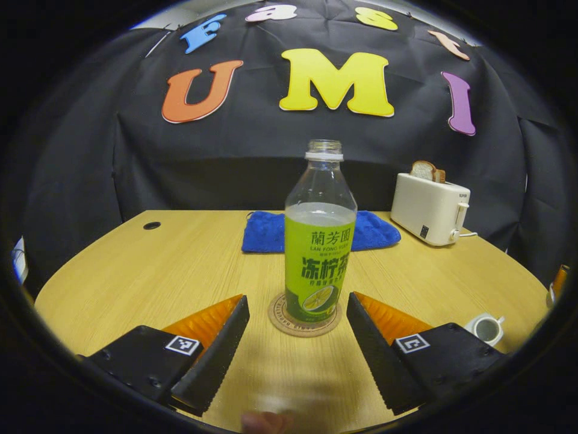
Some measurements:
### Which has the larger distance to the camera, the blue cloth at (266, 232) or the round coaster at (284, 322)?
blue cloth

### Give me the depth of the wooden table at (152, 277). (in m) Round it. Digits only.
0.24

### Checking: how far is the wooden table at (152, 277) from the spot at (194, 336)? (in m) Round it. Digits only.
0.23

